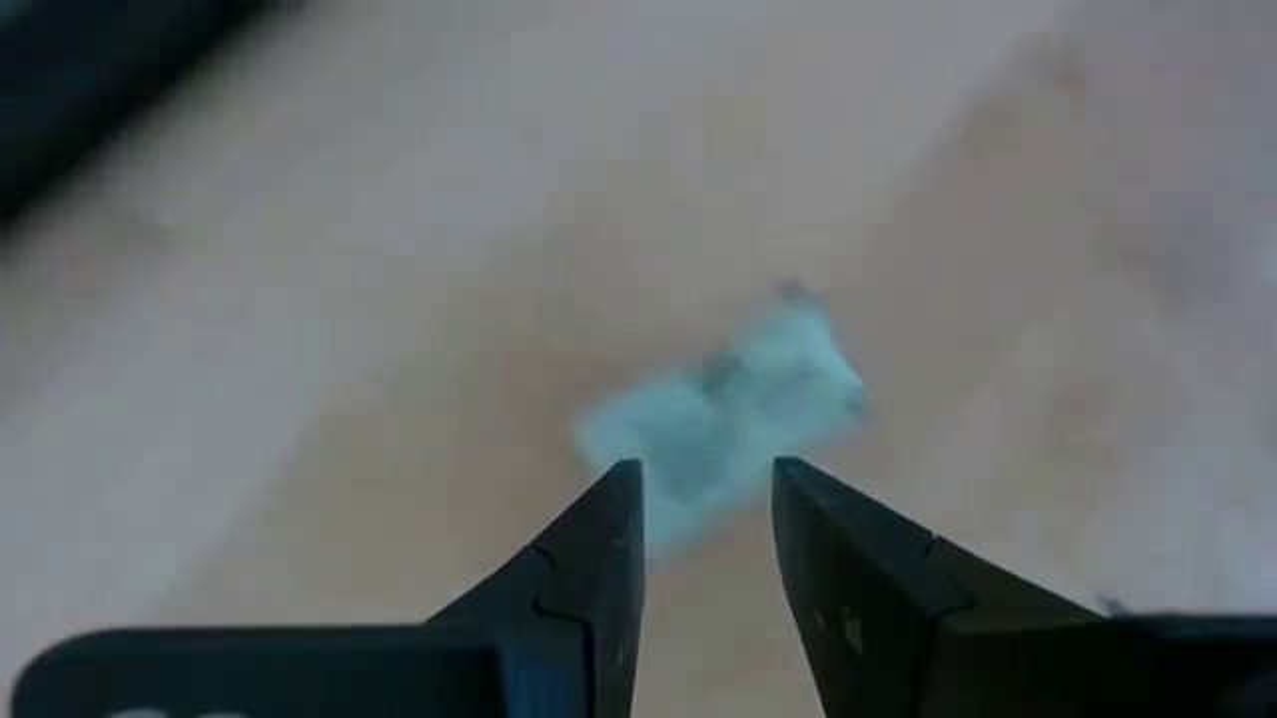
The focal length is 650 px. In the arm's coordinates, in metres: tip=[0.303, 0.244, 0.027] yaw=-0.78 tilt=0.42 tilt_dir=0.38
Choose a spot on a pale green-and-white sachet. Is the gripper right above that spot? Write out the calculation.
Pale green-and-white sachet: pixel (729, 407)
Going straight down, the gripper lands at: (673, 462)
Gap right in the image ≈ 0.011 m
Gap up in the image ≈ 0.011 m
Image right, in the arm's axes = (cos(yaw), sin(yaw)) = (cos(-0.78), sin(-0.78)) = (0.711, -0.703)
Image up, in the arm's axes = (-sin(yaw), cos(yaw)) = (0.703, 0.711)
Move = gap right × image right + gap up × image up = 0.011 × (0.711, -0.703) + 0.011 × (0.703, 0.711) = (0.016, 0.000) m
Target = tip + move = (0.303, 0.244) + (0.016, 0.000) = (0.319, 0.244) m
Length of the move = √(0.016² + 0.000²) = 0.016 m
Lined up (within 0.02 m)? 0.016 < 0.02, so yes
